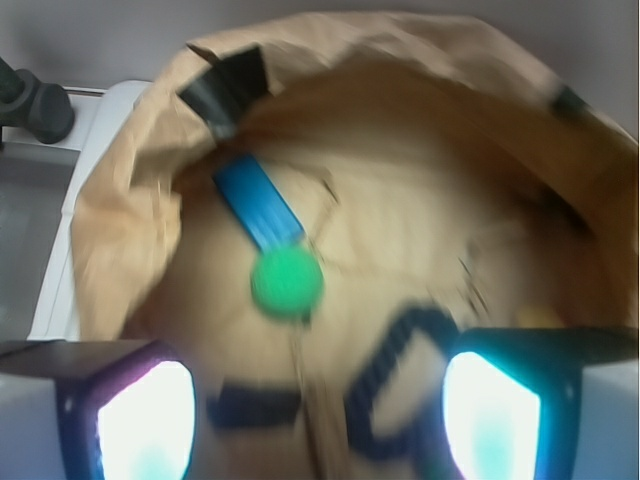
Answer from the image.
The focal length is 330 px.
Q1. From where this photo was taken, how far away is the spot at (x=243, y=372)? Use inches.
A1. About 8.2 inches

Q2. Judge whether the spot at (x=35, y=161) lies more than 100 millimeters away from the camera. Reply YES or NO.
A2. YES

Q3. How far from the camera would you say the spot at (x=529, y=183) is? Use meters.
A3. About 0.225 meters

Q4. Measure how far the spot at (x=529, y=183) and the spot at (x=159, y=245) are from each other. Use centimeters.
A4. About 24.2 centimeters

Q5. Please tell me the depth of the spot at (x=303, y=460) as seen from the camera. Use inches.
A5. About 7.9 inches

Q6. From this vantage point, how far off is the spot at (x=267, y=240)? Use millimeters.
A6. About 216 millimeters

